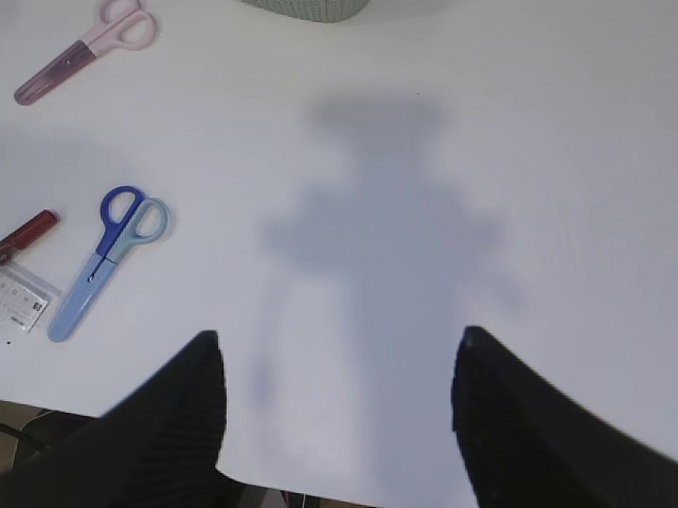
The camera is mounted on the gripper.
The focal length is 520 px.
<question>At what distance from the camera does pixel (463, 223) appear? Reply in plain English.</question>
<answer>Roughly 15.4 inches.</answer>
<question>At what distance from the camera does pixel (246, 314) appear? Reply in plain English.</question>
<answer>Roughly 15.0 inches.</answer>
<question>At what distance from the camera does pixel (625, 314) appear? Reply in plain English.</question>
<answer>Roughly 15.0 inches.</answer>
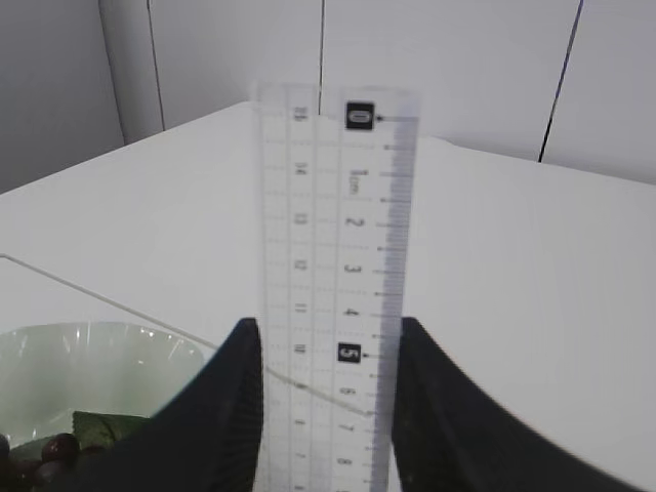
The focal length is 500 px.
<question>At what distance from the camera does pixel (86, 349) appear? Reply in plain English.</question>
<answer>Roughly 13.8 inches.</answer>
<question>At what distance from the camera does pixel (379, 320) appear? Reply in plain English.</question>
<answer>Roughly 4.2 inches.</answer>
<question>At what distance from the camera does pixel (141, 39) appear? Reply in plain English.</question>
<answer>Roughly 44.6 inches.</answer>
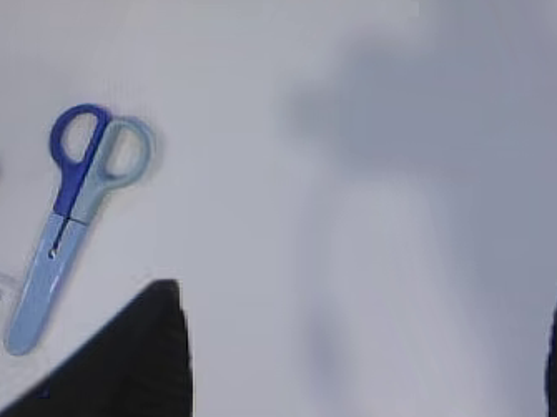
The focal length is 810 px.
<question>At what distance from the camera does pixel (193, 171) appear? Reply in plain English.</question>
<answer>Roughly 15.9 inches.</answer>
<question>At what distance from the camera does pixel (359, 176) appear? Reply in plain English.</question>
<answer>Roughly 15.2 inches.</answer>
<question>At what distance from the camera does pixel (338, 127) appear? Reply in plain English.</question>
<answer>Roughly 15.4 inches.</answer>
